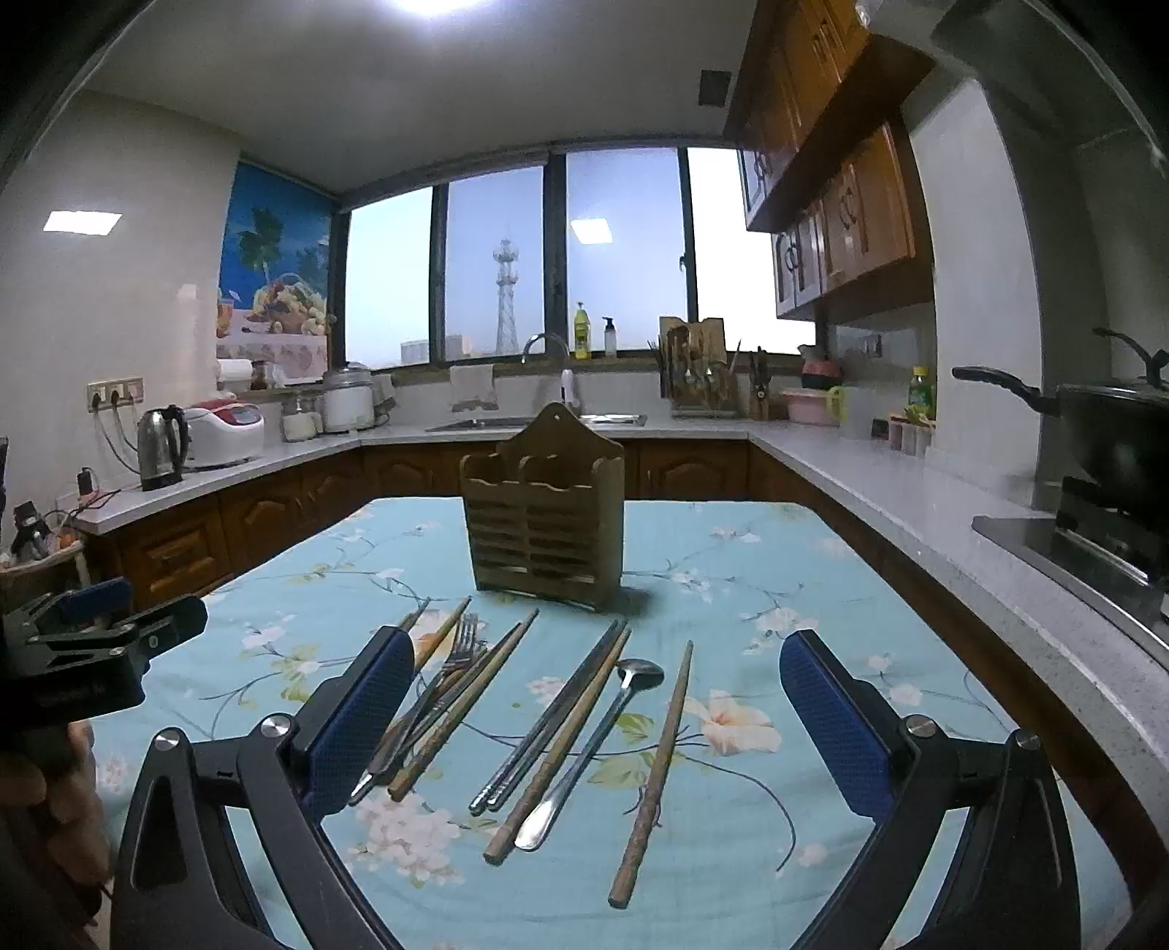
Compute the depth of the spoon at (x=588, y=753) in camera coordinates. 9.2 inches, roughly.
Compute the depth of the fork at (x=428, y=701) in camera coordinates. 10.8 inches, roughly.
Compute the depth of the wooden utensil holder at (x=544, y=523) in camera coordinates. 16.0 inches, roughly.
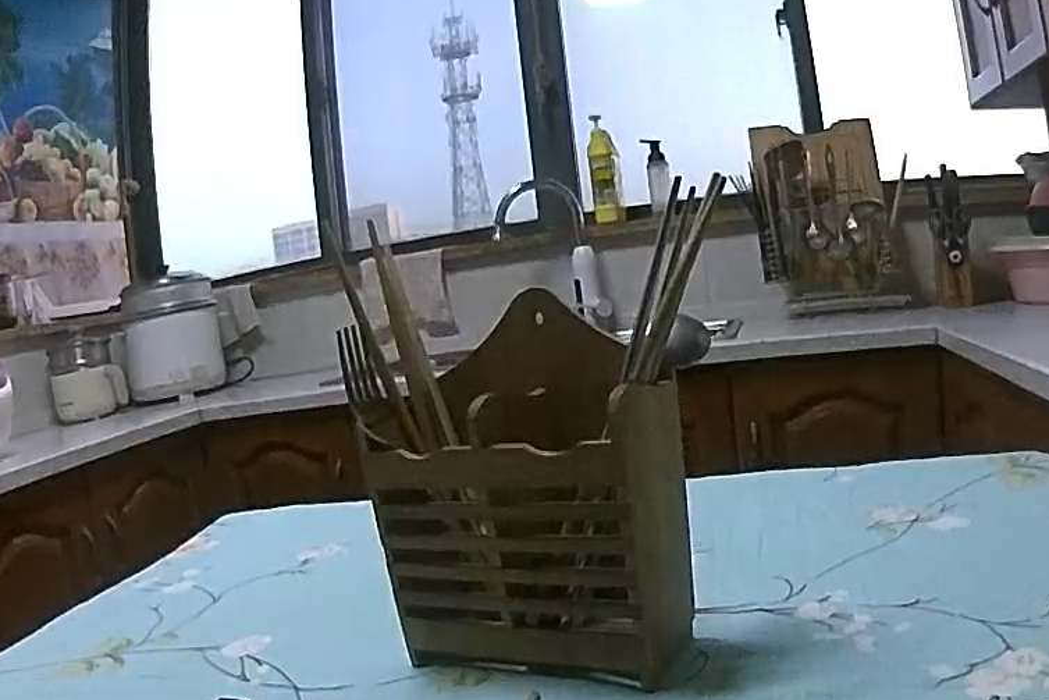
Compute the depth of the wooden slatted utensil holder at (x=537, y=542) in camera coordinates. 15.4 inches, roughly.
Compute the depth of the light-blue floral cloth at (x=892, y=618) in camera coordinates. 16.4 inches, roughly.
